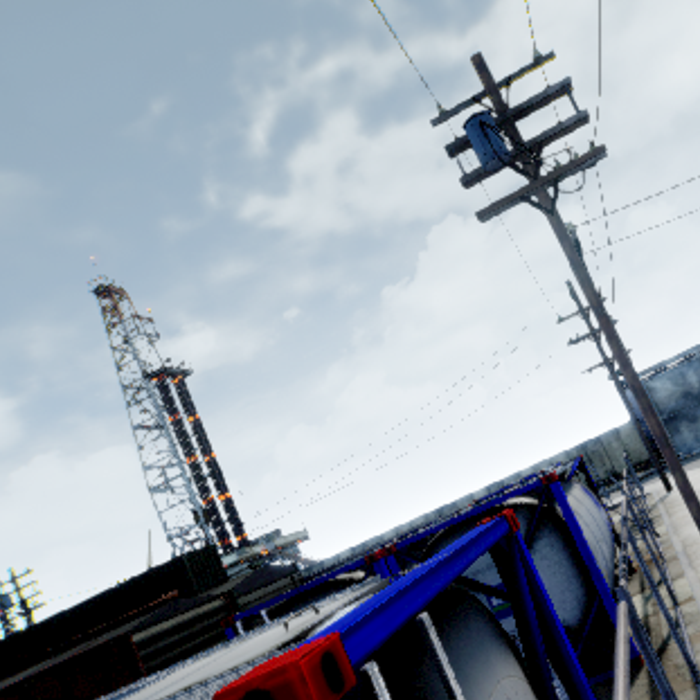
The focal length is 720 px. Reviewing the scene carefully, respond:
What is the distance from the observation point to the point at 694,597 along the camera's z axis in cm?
1148

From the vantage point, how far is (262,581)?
700 inches

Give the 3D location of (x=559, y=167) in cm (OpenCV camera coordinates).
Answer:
(350, -295, 1170)

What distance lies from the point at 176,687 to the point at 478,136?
1048 centimetres

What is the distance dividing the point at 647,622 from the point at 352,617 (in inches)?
447

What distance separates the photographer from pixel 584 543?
992cm

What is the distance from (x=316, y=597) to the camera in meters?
11.6

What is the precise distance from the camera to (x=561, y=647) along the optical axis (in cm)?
391

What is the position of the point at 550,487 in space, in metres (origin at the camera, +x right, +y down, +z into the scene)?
(2.99, 2.05, 10.19)

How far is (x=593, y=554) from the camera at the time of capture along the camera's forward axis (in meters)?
10.0

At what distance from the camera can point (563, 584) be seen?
33.0ft

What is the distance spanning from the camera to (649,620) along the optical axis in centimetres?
1145

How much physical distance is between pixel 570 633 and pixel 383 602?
9078 millimetres

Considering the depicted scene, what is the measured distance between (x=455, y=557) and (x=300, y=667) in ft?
4.80

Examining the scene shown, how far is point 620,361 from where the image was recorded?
1107 centimetres

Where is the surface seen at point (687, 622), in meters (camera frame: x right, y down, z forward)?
(5.32, 4.30, 10.35)
